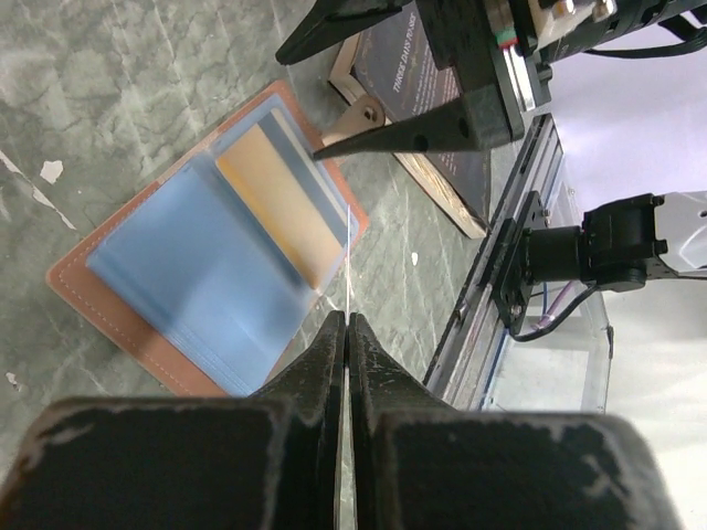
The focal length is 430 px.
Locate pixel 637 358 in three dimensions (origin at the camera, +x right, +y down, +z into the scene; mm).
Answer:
(746, 236, 1118)

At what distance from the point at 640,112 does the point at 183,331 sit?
69.7 cm

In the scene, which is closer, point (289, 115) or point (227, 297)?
point (227, 297)

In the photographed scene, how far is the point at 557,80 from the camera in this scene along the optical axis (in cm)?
63.5

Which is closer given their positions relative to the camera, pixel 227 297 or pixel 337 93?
pixel 227 297

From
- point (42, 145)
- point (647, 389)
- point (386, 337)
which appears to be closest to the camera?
point (42, 145)

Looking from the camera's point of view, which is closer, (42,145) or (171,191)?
(42,145)

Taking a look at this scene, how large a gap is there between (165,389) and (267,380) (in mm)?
57

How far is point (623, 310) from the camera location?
1040mm

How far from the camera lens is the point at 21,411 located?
144mm

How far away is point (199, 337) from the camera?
0.186 meters

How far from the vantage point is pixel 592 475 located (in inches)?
1.31

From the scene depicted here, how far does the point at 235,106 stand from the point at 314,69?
2.83 inches

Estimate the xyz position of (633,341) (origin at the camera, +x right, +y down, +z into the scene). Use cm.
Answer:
(71.6, 18.8, 109.1)

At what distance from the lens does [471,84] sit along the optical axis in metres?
0.169

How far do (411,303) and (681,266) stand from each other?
263 millimetres

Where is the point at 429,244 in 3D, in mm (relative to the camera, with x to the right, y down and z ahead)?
(63, -19, 358)

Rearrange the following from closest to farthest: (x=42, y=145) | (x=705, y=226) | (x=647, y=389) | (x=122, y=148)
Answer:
(x=42, y=145)
(x=122, y=148)
(x=705, y=226)
(x=647, y=389)

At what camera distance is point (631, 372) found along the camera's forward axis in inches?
45.65

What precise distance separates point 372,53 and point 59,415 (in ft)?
0.977

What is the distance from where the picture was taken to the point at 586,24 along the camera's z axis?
167mm

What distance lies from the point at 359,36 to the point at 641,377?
1.251 metres

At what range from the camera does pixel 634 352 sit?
1.113 meters
